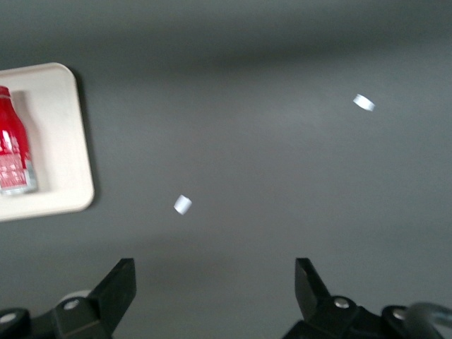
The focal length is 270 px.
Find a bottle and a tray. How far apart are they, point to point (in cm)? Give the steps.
Bottle: at (18, 179), depth ≈ 46.5 cm
Tray: at (44, 95), depth ≈ 50.0 cm
Offset in the image plane ≈ 15.6 cm
Depth offset = 50.0 - 46.5 = 3.5 cm
Total distance = √(offset in the image plane² + depth offset²) = √(15.6² + 3.5²) = 16.0 cm
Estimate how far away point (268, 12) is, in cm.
48.9
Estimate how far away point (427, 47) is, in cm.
48.9
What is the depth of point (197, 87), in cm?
49.7
